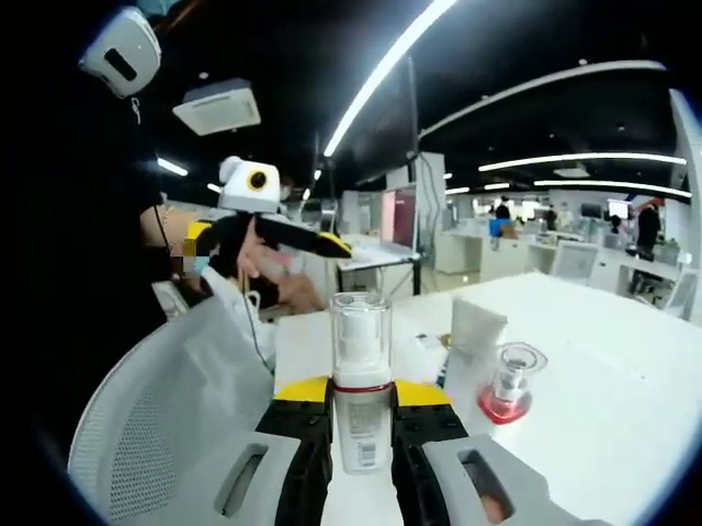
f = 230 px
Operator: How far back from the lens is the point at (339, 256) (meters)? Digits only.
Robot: 0.267
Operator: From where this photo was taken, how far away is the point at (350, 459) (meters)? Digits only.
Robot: 0.102
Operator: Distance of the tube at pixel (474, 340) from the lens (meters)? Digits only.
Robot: 0.167
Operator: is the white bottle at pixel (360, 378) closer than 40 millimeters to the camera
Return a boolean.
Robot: False
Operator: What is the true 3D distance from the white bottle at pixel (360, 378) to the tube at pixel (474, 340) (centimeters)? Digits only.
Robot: 11.6
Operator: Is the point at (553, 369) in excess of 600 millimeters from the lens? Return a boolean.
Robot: False
